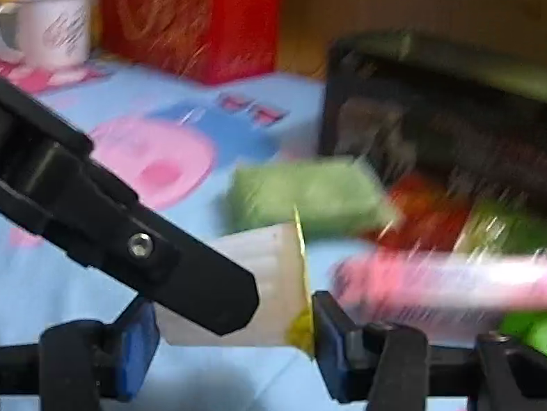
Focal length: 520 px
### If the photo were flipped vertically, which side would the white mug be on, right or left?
Left

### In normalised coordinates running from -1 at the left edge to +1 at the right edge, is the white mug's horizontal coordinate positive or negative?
Negative

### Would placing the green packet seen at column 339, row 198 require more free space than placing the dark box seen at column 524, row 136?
No

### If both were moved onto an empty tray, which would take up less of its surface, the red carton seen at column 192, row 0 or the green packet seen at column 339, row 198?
The green packet

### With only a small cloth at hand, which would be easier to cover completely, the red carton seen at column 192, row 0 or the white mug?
The white mug

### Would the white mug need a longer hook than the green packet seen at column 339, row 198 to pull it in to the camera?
Yes

